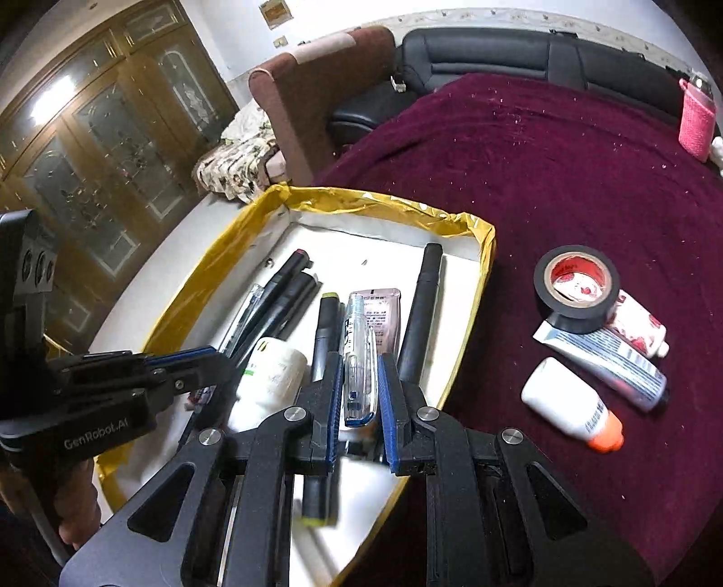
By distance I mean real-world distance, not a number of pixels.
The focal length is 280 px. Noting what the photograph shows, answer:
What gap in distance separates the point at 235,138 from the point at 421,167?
2.36 meters

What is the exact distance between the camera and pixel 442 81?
1.06m

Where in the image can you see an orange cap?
(606,435)

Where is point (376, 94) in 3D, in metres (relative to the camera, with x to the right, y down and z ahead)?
(0.090, -1.037, 1.165)

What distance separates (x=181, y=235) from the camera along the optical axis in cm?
216.5

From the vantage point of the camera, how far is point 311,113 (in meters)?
1.08

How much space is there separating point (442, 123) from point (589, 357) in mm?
336

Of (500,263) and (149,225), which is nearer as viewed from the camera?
(500,263)

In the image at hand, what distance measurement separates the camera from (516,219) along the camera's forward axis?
0.20m

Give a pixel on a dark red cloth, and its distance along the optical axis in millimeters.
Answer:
(565,181), 203 millimeters

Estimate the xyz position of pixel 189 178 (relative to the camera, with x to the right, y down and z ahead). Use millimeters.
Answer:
(-1786, -1226, 2351)

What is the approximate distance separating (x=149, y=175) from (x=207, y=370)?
9.799 feet

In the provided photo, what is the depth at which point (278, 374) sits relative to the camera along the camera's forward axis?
0.457 feet

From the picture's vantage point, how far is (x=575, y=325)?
0.395 feet

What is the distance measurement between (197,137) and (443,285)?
10.460ft

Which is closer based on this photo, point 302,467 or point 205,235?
point 302,467

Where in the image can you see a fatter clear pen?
(358, 357)

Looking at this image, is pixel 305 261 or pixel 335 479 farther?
pixel 305 261

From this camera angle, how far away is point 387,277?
193mm

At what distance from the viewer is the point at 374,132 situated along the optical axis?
0.34m
